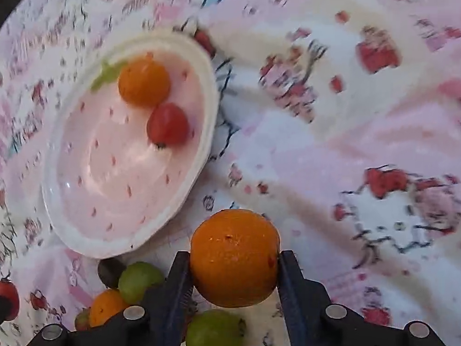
Dragging both straight at the camera, does the green grape located at (140, 274) reach it after the orange located at (235, 247)?
[a] no
[b] yes
b

The strawberry-patterned bowl located at (112, 187) would linger in the frame longest under a pan in which direction, right or left?
[a] left
[b] right
a

If this were one lens of a stereo pair, which would show the larger disparity between left and right images: the orange located at (235, 247) or the cherry tomato located at (168, 127)?
[a] the orange
[b] the cherry tomato
a

If the green grape located at (140, 274) is handed over to where the orange located at (235, 247) sits, which way does it travel in the image, left or right?
[a] left
[b] right
b

If the image is read out row by row starting from the top, is the green grape located at (140, 274) reached before the cherry tomato located at (168, 127)?
[a] no
[b] yes
a

